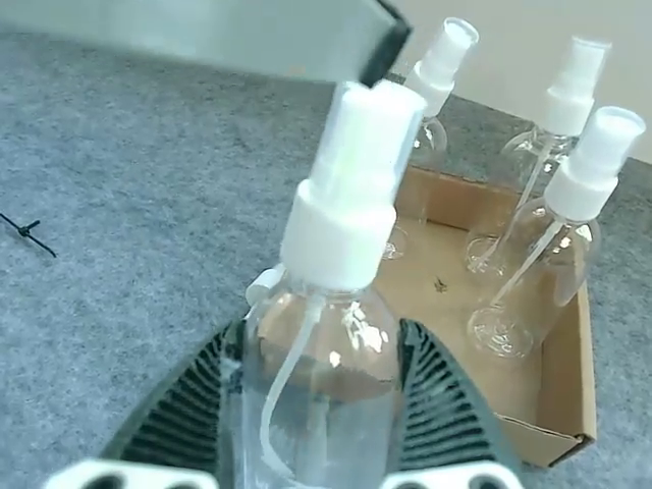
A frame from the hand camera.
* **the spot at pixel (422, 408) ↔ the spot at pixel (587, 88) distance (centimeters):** 18
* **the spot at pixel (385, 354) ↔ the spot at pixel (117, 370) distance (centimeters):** 18
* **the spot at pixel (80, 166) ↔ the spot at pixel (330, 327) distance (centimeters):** 32
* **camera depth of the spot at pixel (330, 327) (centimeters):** 11
